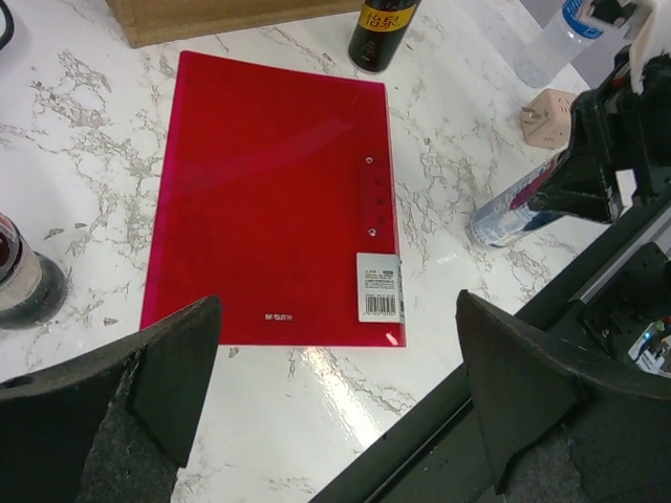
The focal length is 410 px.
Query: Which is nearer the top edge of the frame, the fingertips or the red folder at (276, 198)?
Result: The red folder at (276, 198).
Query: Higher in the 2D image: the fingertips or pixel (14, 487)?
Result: The fingertips.
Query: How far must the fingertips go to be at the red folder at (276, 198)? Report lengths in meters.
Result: 0.286 m.
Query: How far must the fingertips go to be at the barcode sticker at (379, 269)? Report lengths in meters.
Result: 0.271 m.
